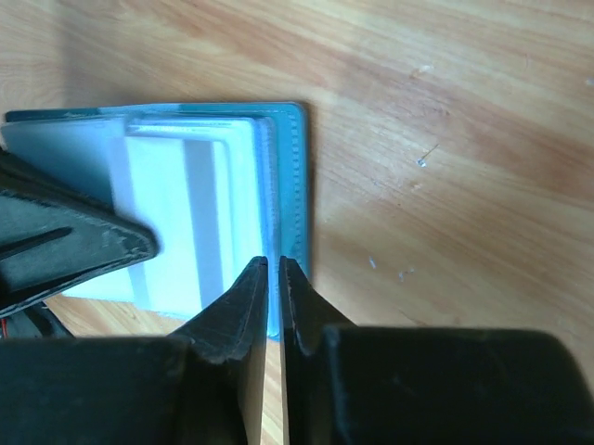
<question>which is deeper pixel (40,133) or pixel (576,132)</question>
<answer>pixel (40,133)</answer>
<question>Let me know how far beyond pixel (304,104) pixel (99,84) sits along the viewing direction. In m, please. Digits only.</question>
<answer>0.061</answer>
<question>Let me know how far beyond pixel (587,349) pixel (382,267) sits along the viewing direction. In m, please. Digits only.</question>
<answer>0.027</answer>
